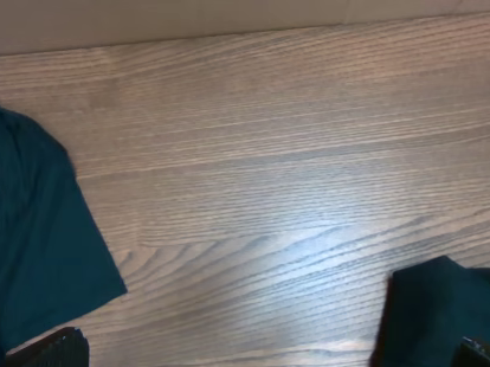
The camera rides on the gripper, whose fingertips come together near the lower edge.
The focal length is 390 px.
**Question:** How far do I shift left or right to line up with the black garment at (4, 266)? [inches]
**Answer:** 11.0 in left.

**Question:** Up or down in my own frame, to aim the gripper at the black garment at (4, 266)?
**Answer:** Down.

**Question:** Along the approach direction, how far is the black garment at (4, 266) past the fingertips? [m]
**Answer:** 0.261 m.

